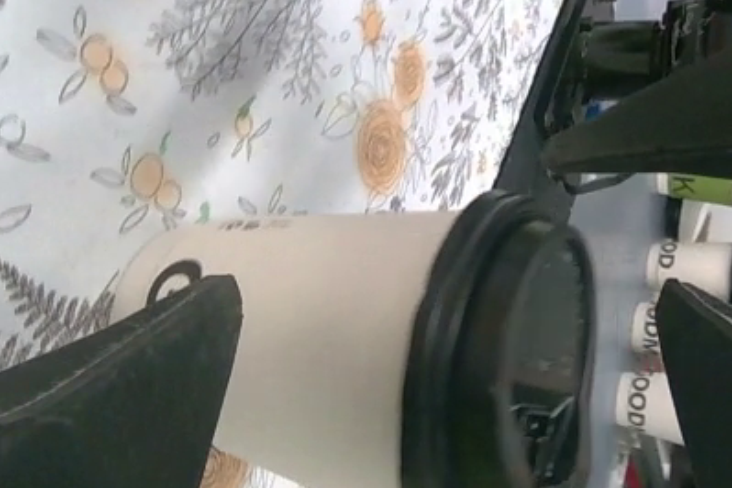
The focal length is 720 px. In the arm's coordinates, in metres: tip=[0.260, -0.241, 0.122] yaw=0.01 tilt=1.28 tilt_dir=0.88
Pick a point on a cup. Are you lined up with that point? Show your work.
Cup: at (325, 367)
Where the gripper would land if it went straight down: (448, 295)
Offset right in the picture ≈ -0.010 m
Offset up in the picture ≈ -0.016 m
Picture right, in the arm's axes = (cos(yaw), sin(yaw)) = (cos(0.01), sin(0.01)) = (1.000, 0.010)
Picture up, in the arm's axes = (-sin(yaw), cos(yaw)) = (-0.010, 1.000)
Move = offset right × picture right + offset up × picture up = -0.010 × (1.000, 0.010) + (-0.016) × (-0.010, 1.000) = (-0.010, -0.016) m
Target = tip + move = (0.260, -0.241) + (-0.010, -0.016) = (0.250, -0.257) m
Distance to move = √((-0.010)² + (-0.016)²) = 0.019 m
Lined up (within 0.02 m)? 0.019 < 0.02, so yes
